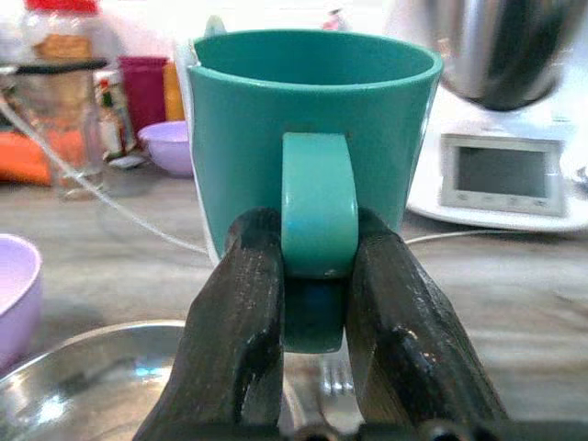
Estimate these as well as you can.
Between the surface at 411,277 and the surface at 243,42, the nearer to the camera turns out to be the surface at 411,277.
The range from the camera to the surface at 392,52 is 13.9 centimeters.
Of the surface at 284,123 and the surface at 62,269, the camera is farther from the surface at 62,269.
